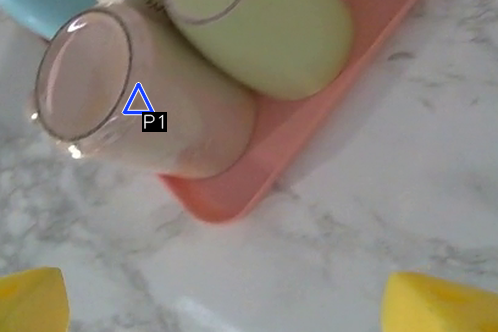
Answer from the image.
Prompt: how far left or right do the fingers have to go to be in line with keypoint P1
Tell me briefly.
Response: About 4.2 cm to the left, I think.

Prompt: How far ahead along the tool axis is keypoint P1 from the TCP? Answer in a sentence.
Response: I'd say 14.3 cm.

